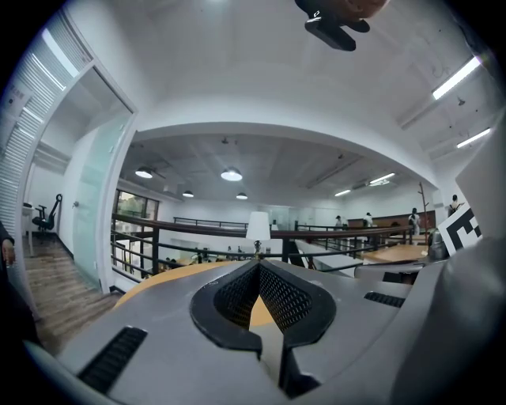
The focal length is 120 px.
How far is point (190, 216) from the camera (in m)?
5.62
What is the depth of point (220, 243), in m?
5.64
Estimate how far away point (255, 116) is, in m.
1.19
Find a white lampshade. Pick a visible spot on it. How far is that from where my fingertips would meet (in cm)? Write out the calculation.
Where the fingertips would meet: at (264, 256), depth ≈ 11.0 cm
White lampshade: at (258, 231), depth ≈ 69.8 cm
Ahead = object depth - fingertip depth = 69.8 - 11.0 = 58.8 cm
Right of the fingertips ≈ 1.0 cm
Down from the fingertips ≈ 12.4 cm
Total distance = √(ahead² + right² + down²) = √(58.8² + 1.0² + 12.4²) = 60.1 cm
